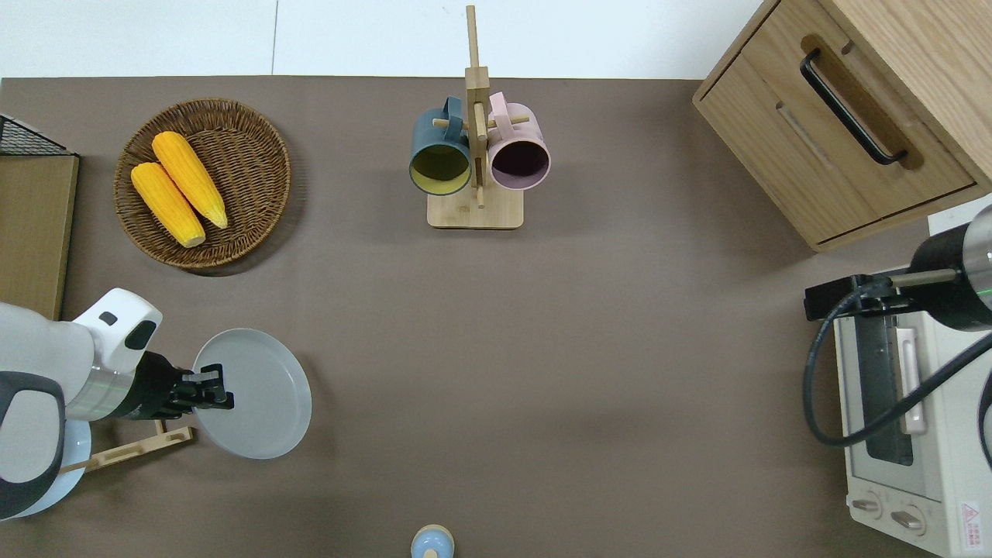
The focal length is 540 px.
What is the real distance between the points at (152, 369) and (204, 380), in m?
0.066
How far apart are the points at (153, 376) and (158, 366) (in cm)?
1.3
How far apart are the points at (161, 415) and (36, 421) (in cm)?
23.7
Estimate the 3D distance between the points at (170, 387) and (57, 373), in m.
0.125
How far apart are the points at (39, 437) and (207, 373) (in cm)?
19.8
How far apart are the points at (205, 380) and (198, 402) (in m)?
0.039
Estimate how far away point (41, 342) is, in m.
0.451
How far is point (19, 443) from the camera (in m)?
0.406
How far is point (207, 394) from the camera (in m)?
0.662
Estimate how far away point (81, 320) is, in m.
0.530
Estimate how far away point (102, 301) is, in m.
0.542
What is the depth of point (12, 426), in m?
0.403
